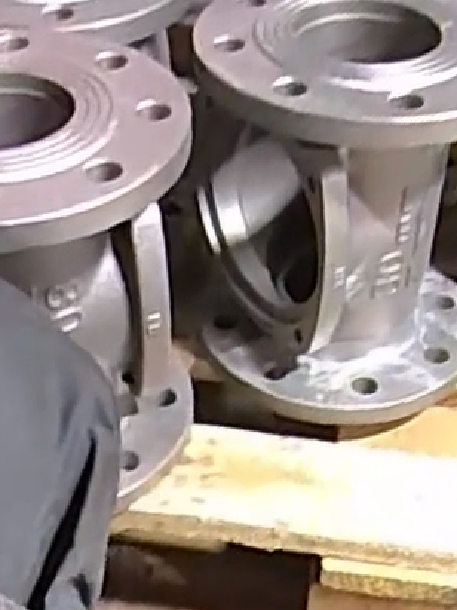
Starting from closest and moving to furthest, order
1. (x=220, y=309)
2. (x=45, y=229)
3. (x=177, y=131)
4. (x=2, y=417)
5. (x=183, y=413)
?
1. (x=2, y=417)
2. (x=45, y=229)
3. (x=177, y=131)
4. (x=183, y=413)
5. (x=220, y=309)

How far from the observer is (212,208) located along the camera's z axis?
28.04 inches

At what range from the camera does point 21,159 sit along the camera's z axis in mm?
495

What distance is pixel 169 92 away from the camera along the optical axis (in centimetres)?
54.3

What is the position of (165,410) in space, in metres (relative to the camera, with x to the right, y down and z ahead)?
(-0.041, 0.068, 0.649)

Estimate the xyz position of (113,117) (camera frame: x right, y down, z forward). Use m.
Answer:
(-0.058, -0.093, 0.525)

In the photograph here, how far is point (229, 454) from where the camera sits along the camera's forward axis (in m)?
0.650

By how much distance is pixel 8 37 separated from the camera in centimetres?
59.5

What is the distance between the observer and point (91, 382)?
32.3 centimetres

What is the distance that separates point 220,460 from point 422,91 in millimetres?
254

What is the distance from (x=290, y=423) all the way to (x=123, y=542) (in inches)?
7.81

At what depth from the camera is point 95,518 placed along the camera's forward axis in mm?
315

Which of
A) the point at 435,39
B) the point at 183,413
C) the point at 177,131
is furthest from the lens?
the point at 183,413

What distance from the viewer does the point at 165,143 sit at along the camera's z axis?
0.515 m

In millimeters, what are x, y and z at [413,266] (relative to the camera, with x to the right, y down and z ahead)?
(117, -23, 655)

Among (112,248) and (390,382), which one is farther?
(390,382)

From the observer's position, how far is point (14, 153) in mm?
496

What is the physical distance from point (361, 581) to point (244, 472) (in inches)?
3.94

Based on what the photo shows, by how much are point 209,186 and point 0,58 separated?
0.181 m

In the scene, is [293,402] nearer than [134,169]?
No

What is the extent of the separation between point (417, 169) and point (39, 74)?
0.712 ft

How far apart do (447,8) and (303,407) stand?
0.254m
